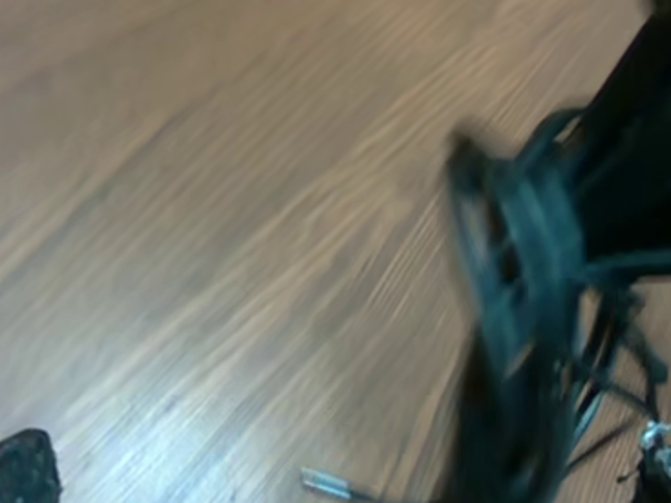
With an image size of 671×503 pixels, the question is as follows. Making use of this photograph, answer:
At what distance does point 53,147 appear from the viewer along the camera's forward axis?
0.429 metres

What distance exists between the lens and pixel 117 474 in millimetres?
324

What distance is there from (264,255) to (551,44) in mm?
434

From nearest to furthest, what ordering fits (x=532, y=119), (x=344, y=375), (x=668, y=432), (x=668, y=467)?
(x=668, y=467)
(x=344, y=375)
(x=668, y=432)
(x=532, y=119)

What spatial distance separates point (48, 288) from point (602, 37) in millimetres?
641

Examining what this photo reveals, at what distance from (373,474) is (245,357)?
4.19 inches

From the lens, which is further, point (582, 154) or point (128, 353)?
point (128, 353)

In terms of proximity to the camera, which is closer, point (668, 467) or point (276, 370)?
point (668, 467)

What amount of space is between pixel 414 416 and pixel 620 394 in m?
0.164

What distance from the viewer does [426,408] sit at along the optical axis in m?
0.386

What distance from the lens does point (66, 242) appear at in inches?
15.43

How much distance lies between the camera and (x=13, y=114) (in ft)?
1.431

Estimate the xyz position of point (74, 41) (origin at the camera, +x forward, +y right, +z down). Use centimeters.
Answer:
(48.8, -21.2, -17.0)

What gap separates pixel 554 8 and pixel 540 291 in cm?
64.8

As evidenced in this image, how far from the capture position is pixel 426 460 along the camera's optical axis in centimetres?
36.8

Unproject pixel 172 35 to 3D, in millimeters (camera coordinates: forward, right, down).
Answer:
(517, -140, -186)

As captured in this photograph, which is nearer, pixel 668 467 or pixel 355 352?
pixel 668 467

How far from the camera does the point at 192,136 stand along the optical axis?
464 millimetres

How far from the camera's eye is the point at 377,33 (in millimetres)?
585

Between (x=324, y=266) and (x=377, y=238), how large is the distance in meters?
0.051

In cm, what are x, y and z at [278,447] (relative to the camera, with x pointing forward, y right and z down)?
(35.2, -3.3, 11.6)

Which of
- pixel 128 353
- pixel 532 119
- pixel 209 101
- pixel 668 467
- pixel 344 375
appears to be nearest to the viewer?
pixel 668 467

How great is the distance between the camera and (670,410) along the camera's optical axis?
42.8cm
